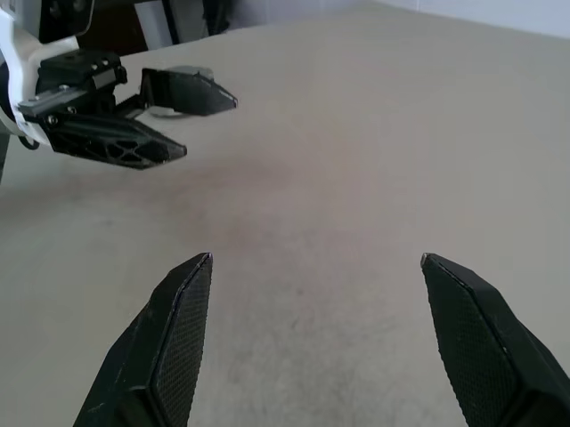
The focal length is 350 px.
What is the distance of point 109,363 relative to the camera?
6.5 cm

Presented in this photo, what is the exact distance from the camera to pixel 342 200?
0.894 ft

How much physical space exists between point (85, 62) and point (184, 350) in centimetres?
20.3

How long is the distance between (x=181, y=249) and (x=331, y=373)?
13.4 centimetres

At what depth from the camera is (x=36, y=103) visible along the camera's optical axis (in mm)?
186

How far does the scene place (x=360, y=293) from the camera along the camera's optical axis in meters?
0.20

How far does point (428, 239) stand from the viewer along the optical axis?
0.750 ft

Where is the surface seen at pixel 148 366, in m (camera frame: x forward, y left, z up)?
(0.062, 0.023, -0.027)

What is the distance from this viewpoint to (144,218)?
28.3cm

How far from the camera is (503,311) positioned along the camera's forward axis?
0.07 meters

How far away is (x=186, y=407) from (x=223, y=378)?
0.348 ft

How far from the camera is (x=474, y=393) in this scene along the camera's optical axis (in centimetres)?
7.4

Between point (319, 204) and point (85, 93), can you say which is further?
point (319, 204)

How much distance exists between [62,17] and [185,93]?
0.257 ft

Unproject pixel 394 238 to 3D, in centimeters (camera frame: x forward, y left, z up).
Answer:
(23.3, -7.6, -1.7)

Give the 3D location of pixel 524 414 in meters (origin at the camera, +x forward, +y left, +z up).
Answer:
(0.063, -0.044, -0.036)

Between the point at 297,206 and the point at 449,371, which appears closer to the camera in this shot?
the point at 449,371

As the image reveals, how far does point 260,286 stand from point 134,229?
0.404 feet

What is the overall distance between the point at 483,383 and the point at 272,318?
0.14 m

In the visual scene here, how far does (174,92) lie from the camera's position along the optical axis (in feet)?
0.79

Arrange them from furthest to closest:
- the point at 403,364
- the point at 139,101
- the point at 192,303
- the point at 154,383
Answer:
the point at 139,101 → the point at 403,364 → the point at 192,303 → the point at 154,383

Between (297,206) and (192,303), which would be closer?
(192,303)

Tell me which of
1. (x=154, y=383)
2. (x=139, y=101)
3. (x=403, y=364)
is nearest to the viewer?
(x=154, y=383)
